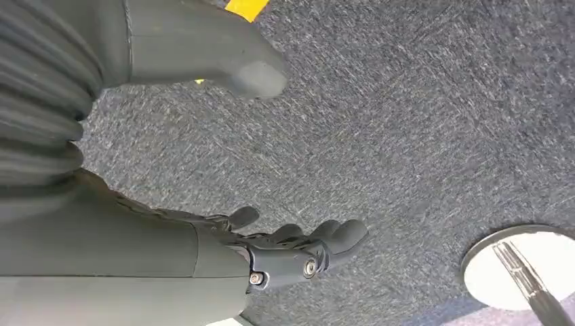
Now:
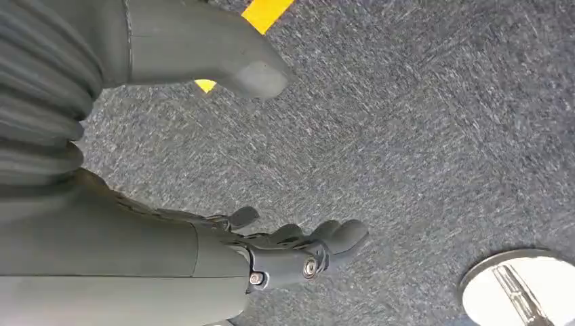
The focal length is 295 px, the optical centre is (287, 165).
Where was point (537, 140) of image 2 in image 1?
[533, 115]
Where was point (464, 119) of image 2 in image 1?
[459, 97]
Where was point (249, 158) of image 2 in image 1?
[245, 148]
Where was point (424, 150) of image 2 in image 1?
[420, 131]
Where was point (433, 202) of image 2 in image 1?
[431, 183]
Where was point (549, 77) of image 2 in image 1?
[543, 50]
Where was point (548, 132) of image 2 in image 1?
[543, 107]
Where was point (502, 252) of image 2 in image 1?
[502, 230]
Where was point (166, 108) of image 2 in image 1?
[159, 101]
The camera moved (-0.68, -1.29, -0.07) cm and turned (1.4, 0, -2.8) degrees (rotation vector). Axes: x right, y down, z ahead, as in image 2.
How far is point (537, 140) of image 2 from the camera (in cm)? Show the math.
Same point in image 1: (533, 115)
Lens distortion: small
Without the rotation = (533, 115) rotated by (-1.4, 0, 2.8) degrees = (534, 134)
Shift in y = 134 - 140 = -6 px, too small to triangulate
Depth by eye ≈ 63.4 cm
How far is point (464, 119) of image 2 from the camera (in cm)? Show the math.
Same point in image 1: (459, 97)
Lens distortion: small
Without the rotation = (459, 97) rotated by (-1.4, 0, 2.8) degrees = (461, 113)
Shift in y = 113 - 119 = -6 px, too small to triangulate
Depth by eye ≈ 63.6 cm
